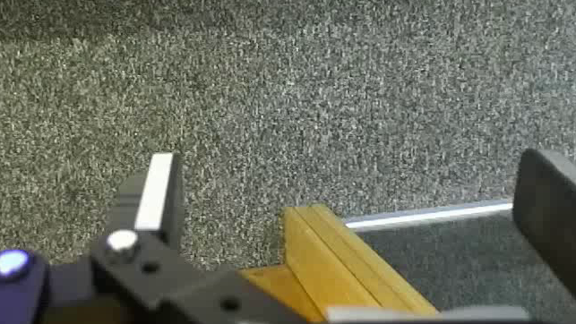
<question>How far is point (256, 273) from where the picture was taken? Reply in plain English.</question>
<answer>That's 122 cm.</answer>
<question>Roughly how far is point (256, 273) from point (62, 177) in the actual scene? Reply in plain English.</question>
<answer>Roughly 42 cm.</answer>
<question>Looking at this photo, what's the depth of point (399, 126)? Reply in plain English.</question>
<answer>Around 126 cm.</answer>
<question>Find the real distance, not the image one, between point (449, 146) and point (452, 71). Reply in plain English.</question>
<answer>approx 16 cm</answer>
